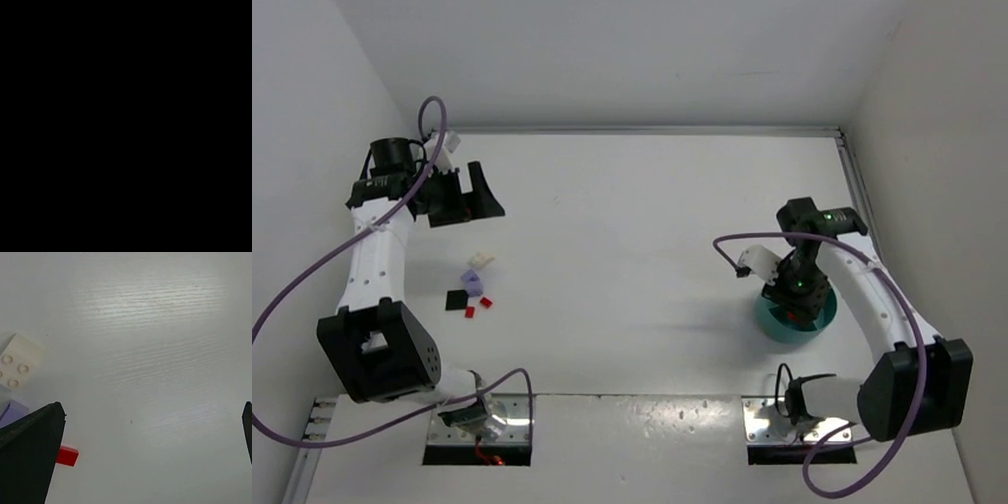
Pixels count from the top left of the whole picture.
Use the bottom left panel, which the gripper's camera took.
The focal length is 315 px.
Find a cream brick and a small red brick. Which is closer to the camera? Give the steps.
Cream brick: pixel (13, 362), depth ~ 30.0 cm
Small red brick: pixel (68, 456), depth ~ 33.3 cm
Depths: 30.0 < 33.3
Closer to the camera: cream brick
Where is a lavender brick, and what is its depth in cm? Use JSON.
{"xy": [8, 414], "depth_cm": 28.5}
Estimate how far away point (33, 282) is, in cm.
30.2
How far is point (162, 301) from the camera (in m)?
0.358
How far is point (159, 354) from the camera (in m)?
0.366
